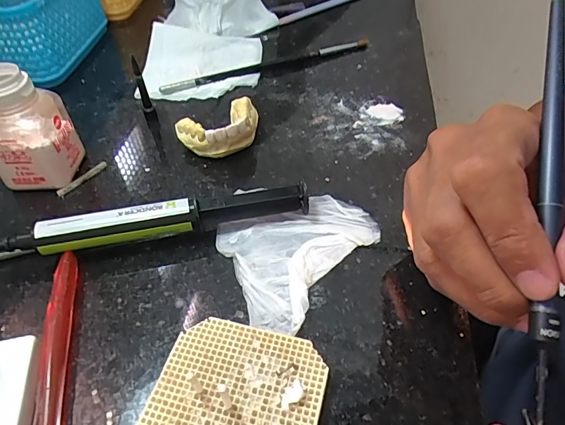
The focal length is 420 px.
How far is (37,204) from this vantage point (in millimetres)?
259

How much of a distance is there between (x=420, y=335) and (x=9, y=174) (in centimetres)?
24.6

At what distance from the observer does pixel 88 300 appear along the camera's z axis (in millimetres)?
210

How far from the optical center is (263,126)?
30.0cm

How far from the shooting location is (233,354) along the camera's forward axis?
178 millimetres

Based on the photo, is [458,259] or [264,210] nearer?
[458,259]

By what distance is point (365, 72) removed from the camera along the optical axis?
355mm

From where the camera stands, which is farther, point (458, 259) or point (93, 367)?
point (93, 367)

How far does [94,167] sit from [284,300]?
0.156m

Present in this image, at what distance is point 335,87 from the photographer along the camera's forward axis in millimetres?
338

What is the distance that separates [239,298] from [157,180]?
10.5cm

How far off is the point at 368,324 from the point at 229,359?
0.066 m

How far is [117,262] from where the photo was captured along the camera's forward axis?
0.224m

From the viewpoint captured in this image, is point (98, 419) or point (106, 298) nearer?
point (98, 419)

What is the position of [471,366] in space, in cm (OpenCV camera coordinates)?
(8.1, 6.7, 18.3)

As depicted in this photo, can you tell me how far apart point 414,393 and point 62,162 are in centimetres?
23.0

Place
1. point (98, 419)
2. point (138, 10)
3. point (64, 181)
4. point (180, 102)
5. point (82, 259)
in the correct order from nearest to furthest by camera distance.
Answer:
point (98, 419) < point (82, 259) < point (64, 181) < point (180, 102) < point (138, 10)

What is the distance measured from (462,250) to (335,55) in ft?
0.903

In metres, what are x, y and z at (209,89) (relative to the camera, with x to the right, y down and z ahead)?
(-0.057, -0.095, 0.329)

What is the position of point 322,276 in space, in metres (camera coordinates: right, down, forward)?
(0.021, 0.032, 0.216)

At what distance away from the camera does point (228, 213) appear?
0.751ft

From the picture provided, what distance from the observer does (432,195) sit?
156 millimetres

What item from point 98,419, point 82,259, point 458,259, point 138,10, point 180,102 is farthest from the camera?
point 138,10
